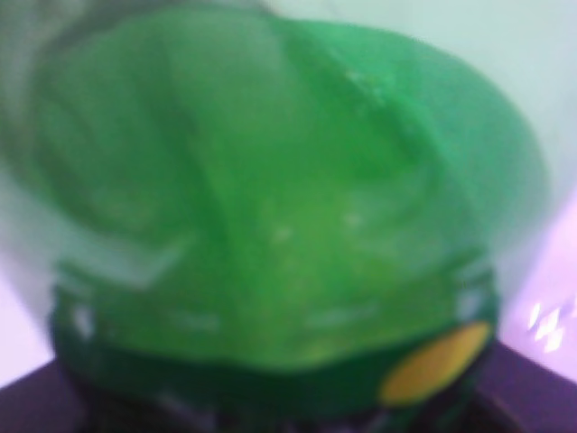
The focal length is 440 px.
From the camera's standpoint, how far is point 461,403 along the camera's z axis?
0.207 ft

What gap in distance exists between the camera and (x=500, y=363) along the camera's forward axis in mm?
72

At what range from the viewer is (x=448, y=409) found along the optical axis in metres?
0.067

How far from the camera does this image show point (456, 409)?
2.52 inches

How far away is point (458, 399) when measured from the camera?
0.212ft

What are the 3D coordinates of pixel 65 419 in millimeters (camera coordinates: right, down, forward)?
(-29, 26, 58)

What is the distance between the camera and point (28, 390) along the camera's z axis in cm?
6.7

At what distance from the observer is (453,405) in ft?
0.214

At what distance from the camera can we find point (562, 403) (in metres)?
0.060

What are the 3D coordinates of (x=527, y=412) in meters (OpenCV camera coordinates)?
(0.030, 0.025, 0.058)

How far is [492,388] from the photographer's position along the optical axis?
0.065 m
